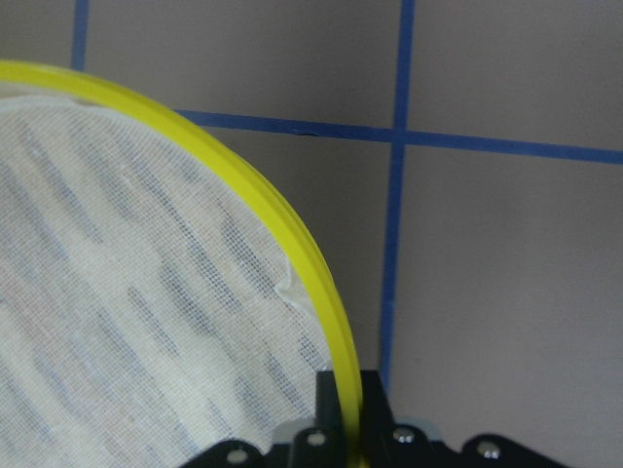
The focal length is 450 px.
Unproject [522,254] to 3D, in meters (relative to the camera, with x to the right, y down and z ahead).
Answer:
(0.150, 0.018, 0.329)

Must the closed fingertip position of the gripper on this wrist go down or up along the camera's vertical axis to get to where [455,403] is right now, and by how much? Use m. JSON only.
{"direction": "down", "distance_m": 0.064}

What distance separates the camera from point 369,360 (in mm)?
325

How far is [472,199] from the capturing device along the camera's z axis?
0.33 meters

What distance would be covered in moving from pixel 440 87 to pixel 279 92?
4.62 inches

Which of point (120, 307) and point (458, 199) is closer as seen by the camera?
point (120, 307)

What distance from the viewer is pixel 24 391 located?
0.535 ft

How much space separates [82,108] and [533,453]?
165 mm

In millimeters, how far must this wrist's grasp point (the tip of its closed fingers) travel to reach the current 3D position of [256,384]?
34

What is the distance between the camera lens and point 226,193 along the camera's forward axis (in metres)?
0.15

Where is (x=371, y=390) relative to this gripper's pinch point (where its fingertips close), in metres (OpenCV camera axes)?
(0.006, -0.010, -0.018)

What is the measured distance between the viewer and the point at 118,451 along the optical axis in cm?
16.6

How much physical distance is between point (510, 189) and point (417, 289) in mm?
100

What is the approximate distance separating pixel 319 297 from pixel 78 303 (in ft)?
0.31

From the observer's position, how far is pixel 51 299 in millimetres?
163

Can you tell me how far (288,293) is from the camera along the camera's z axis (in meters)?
0.16

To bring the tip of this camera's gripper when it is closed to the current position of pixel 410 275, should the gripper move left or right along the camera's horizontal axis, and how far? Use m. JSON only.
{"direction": "right", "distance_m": 0.057}

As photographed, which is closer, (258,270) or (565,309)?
(258,270)

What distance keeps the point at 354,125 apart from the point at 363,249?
0.09 meters

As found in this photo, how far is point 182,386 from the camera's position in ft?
0.54

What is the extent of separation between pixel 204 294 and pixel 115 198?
4.6cm

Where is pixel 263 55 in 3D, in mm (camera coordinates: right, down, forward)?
(-39, -128, 326)

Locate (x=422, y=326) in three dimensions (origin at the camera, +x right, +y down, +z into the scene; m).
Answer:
(0.076, 0.069, 0.326)

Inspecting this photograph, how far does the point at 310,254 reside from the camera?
12.9cm

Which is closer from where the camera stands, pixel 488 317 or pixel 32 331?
pixel 32 331
